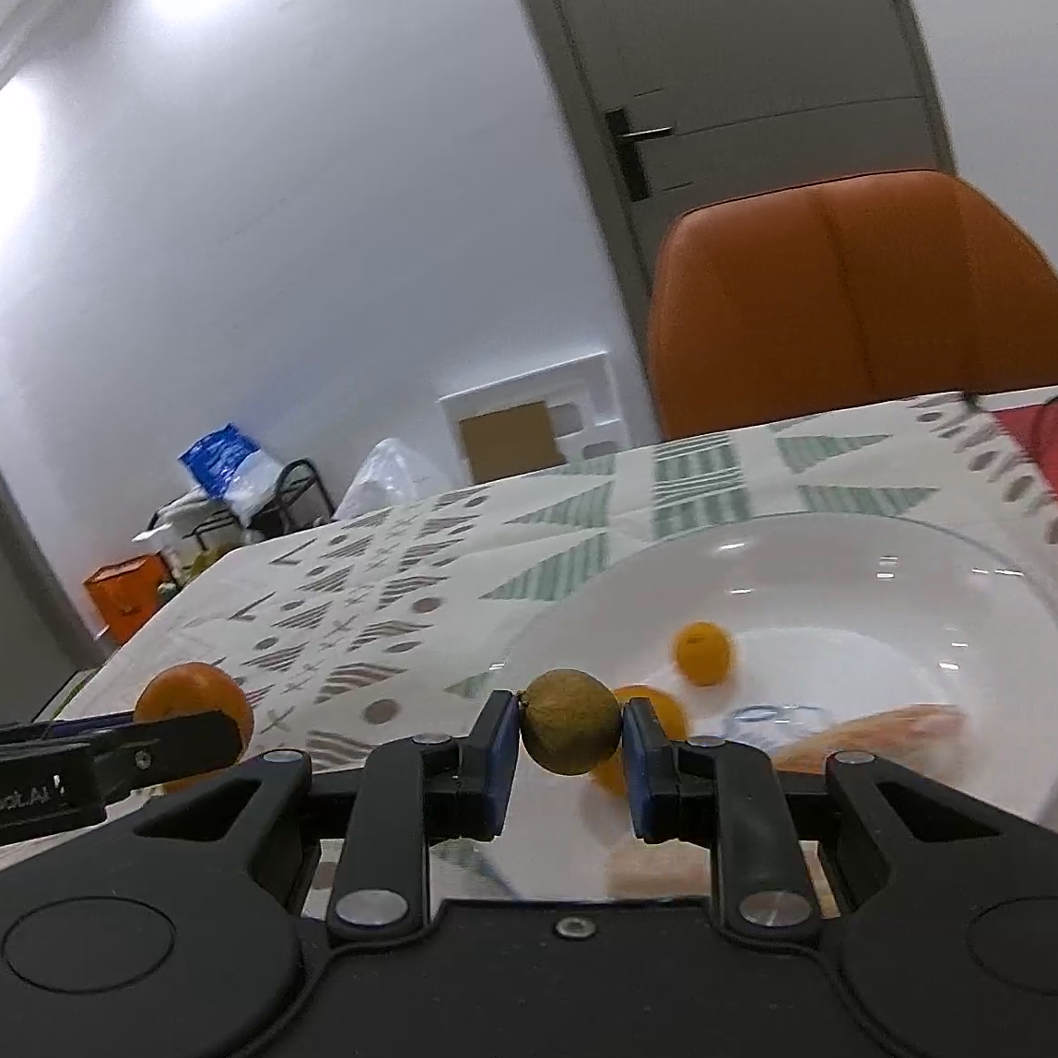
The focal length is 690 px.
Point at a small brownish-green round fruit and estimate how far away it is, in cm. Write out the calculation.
Pixel: (568, 711)
Opposite edges: (570, 669), (570, 774)
Size in pixels = 774 - 669 = 105 px
Actual size ≈ 2.1 cm
Distance = focal length · actual size / size in pixels = 690 · 2.1 / 105 = 13.8 cm
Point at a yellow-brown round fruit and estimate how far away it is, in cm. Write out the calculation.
Pixel: (701, 650)
Opposite edges: (702, 621), (702, 686)
Size in pixels = 686 - 621 = 65 px
Actual size ≈ 2.5 cm
Distance = focal length · actual size / size in pixels = 690 · 2.5 / 65 = 26.5 cm
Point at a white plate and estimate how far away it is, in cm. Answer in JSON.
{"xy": [850, 617], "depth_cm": 26.4}
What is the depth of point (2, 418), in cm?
199.2
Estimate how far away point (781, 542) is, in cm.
29.0
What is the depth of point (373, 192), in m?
1.546
